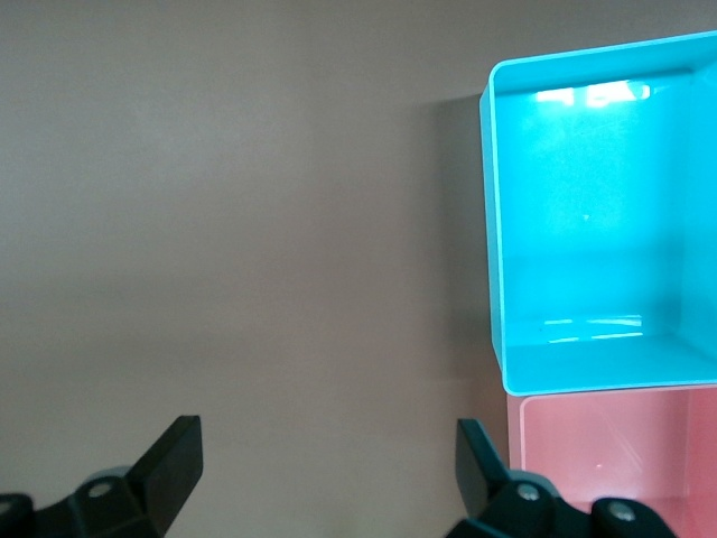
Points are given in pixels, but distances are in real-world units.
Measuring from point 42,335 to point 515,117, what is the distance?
65.2cm

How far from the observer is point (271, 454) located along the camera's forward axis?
586mm

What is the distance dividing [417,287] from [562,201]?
192 millimetres

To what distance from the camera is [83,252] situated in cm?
53.9

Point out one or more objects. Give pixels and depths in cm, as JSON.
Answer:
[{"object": "blue bin", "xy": [493, 224], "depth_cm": 43.2}]

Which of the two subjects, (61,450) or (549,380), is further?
(61,450)

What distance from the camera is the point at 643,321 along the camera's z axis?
1.682 feet

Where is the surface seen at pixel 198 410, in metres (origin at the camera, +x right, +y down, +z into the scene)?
(-0.218, 0.188, 0.579)

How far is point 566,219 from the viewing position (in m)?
0.493

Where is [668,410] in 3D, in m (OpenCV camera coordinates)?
(0.381, 0.174, 0.532)

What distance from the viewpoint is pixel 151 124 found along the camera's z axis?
49.9 cm

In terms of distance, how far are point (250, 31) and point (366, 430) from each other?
0.498 m

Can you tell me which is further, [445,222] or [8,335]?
[8,335]

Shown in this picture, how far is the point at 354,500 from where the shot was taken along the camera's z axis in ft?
1.951

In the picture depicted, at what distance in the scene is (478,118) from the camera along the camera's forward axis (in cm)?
47.3

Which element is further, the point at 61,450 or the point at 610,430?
the point at 61,450

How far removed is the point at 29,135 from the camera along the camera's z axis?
1.677 ft

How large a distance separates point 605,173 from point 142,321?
584 mm
